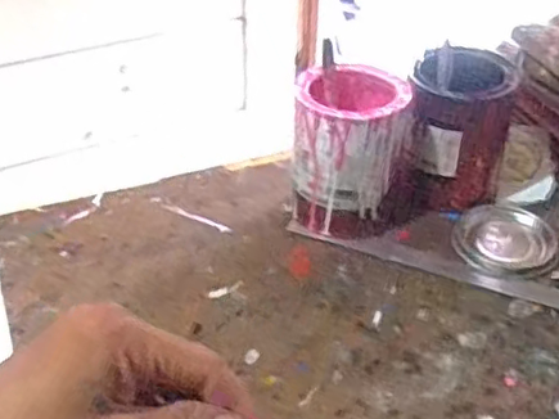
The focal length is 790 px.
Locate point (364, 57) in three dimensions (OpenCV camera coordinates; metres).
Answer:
(0.285, -0.511, 2.641)

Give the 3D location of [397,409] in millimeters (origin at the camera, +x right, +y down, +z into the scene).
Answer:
(92, 156, 614)

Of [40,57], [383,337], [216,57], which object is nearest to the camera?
[383,337]

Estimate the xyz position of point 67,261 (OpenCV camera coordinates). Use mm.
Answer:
(-203, 50, 757)

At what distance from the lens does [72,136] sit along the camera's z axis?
5.510 ft

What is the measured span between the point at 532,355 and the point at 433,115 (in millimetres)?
246

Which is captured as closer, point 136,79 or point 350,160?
point 350,160

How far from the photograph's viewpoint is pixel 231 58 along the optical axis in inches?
69.32

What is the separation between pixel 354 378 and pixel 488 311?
14.9 centimetres

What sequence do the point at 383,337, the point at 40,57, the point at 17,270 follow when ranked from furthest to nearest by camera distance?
the point at 40,57 → the point at 17,270 → the point at 383,337

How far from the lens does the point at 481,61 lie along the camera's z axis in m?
0.800

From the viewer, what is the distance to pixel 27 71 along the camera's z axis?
5.161 ft

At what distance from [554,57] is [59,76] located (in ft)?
3.486

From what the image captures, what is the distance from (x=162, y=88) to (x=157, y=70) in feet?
0.137

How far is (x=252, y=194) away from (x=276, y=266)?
10.9cm

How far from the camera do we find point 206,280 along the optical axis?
74.1 centimetres

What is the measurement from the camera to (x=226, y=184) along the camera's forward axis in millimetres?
847

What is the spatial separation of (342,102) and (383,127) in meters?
0.087

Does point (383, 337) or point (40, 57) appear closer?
point (383, 337)

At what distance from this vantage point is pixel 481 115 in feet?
2.479

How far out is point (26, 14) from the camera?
1.507 meters

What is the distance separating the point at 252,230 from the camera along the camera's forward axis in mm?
797

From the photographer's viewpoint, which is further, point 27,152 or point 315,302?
point 27,152
